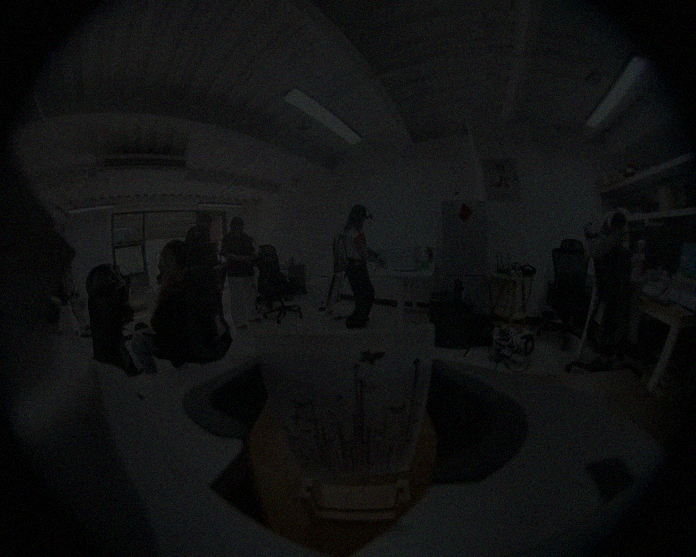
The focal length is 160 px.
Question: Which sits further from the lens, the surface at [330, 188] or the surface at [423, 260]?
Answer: The surface at [330, 188] sits farther back.

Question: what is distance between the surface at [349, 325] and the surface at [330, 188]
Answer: Best guess: 2.72 meters.

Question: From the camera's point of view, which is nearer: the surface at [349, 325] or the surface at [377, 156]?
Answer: That would be the surface at [349, 325].

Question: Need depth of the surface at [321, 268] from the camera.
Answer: It's 3.51 meters away.

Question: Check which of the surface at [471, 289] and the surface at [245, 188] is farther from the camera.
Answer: The surface at [245, 188] is further.

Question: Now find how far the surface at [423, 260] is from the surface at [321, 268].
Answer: Around 2.35 meters.

